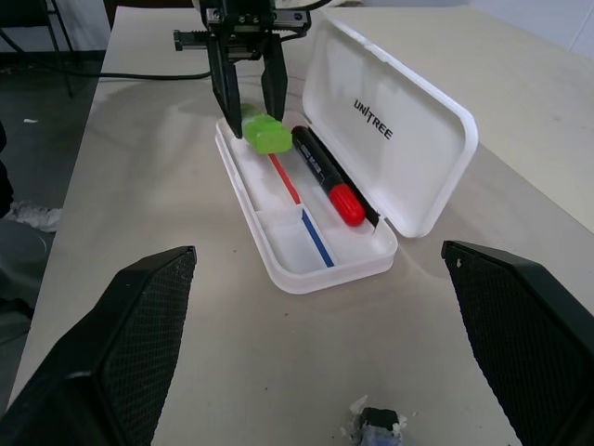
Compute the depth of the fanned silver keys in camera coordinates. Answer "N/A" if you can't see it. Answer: N/A
Can the camera see the open pencil case right now? Reply YES or NO. Answer: YES
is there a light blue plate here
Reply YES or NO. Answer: NO
distance from camera to the surface at 440,206? Answer: 21.0cm
If I'm looking through this camera, how far away is the red marker? Answer "N/A" if you can't see it. Answer: 28.2cm
